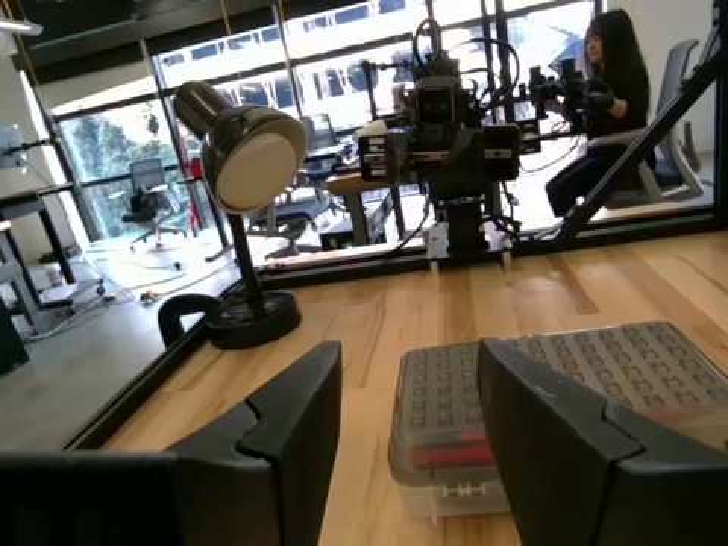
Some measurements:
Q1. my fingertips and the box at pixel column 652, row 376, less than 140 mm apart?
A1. no

